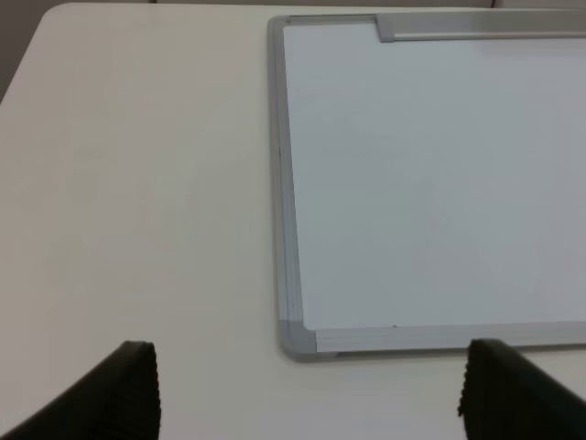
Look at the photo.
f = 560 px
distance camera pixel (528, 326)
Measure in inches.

13.4 in.

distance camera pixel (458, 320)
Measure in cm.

34.2 cm.

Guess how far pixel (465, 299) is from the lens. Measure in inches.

13.9 in.

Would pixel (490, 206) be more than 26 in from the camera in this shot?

No.

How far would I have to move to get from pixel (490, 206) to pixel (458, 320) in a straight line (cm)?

10.3 cm.

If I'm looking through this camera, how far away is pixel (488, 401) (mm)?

104 mm.

